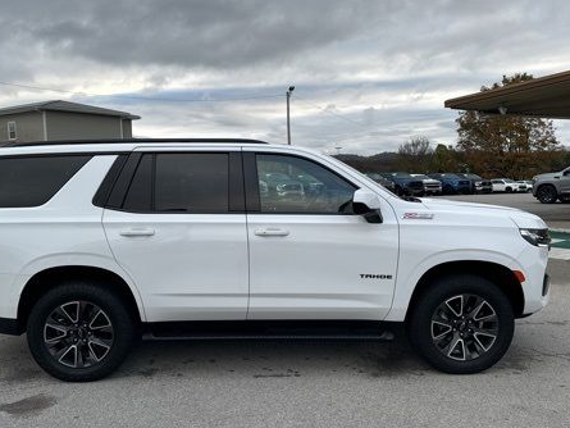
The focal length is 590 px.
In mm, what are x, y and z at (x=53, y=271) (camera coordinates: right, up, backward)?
(-1757, -432, -4340)

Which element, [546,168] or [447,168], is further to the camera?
[447,168]

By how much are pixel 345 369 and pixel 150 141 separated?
2409 millimetres

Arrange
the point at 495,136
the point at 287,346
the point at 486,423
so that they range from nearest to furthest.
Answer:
the point at 486,423 < the point at 287,346 < the point at 495,136

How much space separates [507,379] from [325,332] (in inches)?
56.5

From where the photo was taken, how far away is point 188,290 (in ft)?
14.3

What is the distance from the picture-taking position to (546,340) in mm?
5577

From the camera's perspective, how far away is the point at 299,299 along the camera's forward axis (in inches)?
173

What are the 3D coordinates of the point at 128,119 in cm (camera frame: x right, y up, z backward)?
(-1277, 766, -4763)

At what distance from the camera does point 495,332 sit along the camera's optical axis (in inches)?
180

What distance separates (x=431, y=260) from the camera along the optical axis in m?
4.46

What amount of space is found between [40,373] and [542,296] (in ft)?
13.3

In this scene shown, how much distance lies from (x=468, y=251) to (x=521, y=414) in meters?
1.20

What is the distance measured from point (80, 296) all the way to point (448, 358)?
2.86m

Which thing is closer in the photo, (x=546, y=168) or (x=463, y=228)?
(x=463, y=228)

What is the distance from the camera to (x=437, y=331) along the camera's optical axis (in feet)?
15.0

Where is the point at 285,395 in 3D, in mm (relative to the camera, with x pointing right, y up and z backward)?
(-1, -1307, -4167)

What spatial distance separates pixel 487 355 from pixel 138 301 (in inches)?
107

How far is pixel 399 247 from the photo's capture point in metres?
4.43

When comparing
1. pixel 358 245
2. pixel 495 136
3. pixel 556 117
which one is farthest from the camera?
pixel 495 136

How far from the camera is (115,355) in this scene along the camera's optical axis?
14.3 ft

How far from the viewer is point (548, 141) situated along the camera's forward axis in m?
49.6

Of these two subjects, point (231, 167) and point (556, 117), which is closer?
point (231, 167)
